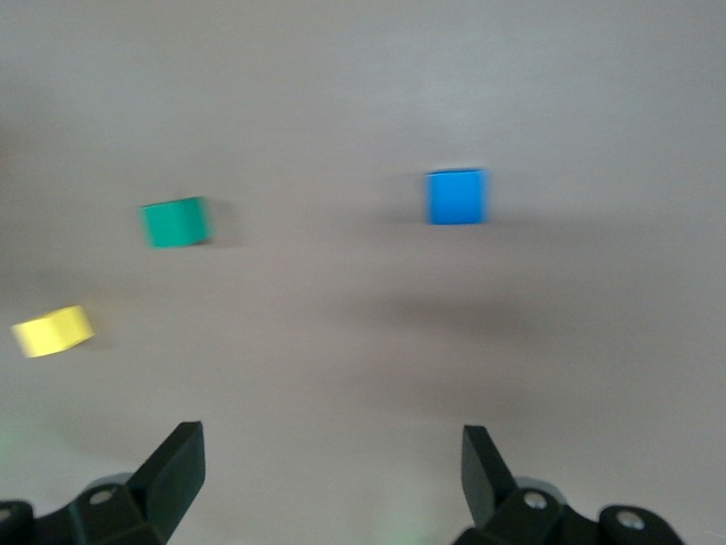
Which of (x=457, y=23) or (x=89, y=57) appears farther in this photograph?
(x=89, y=57)

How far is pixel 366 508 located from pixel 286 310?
30.0cm

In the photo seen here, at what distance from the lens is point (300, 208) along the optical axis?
1.636 feet

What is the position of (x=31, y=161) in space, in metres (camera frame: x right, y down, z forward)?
(-0.432, -0.145, 0.561)

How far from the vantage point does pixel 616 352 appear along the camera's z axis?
465 millimetres

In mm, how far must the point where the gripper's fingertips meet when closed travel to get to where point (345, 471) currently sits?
474

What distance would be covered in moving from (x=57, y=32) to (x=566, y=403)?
28.44 inches

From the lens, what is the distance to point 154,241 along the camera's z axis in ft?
1.627

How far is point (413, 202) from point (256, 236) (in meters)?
0.190

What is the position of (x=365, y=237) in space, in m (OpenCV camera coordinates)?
(0.000, -0.041, 0.492)

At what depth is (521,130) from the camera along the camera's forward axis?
426 millimetres

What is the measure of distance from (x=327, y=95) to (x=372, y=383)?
1.099 feet

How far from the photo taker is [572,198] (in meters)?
0.432

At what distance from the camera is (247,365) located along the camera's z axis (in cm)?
57.6

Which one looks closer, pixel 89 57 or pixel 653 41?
pixel 653 41

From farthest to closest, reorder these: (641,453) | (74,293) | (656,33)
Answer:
(74,293) > (641,453) > (656,33)

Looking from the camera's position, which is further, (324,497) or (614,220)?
(324,497)

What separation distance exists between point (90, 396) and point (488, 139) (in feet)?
2.181

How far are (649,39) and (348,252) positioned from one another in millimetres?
345

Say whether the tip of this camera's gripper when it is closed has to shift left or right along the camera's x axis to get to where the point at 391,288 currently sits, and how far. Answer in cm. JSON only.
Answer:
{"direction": "right", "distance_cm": 4.0}

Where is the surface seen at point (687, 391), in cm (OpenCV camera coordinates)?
(34.1, 12.4, 46.0)

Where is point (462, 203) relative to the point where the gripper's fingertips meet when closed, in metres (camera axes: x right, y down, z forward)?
(0.102, -0.127, 0.253)

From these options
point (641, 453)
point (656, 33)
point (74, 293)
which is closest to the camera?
point (656, 33)

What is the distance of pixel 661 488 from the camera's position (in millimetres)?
498

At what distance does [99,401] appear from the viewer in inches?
25.85

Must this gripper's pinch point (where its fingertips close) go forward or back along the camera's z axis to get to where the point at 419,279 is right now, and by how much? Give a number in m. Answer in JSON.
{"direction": "forward", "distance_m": 0.328}

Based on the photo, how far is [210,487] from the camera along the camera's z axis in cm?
65.6
